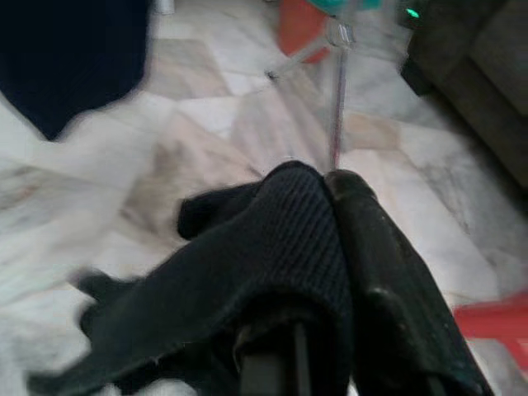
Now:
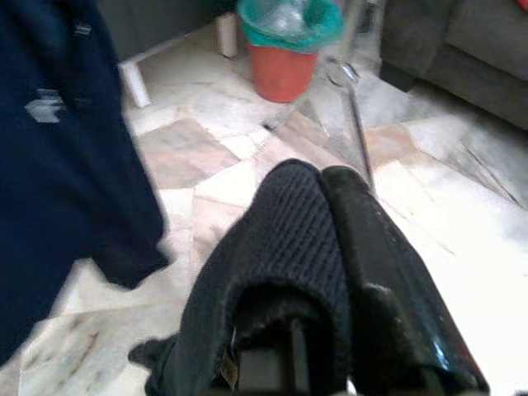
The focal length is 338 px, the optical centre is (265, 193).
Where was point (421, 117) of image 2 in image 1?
[420, 123]
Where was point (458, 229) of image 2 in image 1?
hidden
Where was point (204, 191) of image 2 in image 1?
[185, 108]
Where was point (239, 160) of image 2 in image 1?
[231, 95]
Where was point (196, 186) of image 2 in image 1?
[181, 101]
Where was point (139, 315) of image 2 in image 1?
[79, 186]
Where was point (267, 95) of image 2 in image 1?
[284, 48]
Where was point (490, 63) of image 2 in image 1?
[498, 88]
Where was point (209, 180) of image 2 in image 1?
[194, 100]
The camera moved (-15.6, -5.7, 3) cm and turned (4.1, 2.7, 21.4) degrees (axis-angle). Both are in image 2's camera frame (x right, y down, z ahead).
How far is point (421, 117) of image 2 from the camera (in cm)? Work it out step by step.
Same point in image 1: (420, 123)
Lens distortion: small
Corrected for the turn = (420, 123) rotated by (-4.1, -2.7, -21.4) degrees = (369, 102)
Disparity in x = 369 - 421 = -52 px
Pixels from centre = 369 - 265 = 104 px
Depth = (focal length · move right - pixels from centre · move ahead) / disparity = (338 · (-15.6) - 104 · 3) / (-52) = (-5272.8 - 312) / (-52) = -5584.8 / (-52) = 107.4 cm
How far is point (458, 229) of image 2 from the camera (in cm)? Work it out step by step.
Same point in image 1: hidden, so can't triangulate
Depth by eye ≈ 84.5 cm
